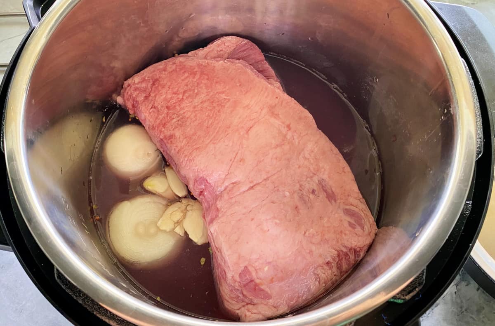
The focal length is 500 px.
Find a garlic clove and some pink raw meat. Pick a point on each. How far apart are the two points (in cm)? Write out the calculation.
Garlic clove: at (195, 224), depth ≈ 35.8 cm
Pink raw meat: at (254, 177), depth ≈ 33.5 cm
Offset across the image ≈ 5.4 cm
Depth offset = 35.8 - 33.5 = 2.3 cm
Straight-line distance = √(offset across the image² + depth offset²) = √(5.4² + 2.3²) = 5.9 cm
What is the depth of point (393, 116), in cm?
38.0
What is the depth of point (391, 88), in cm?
37.5
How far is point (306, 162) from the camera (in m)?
0.345
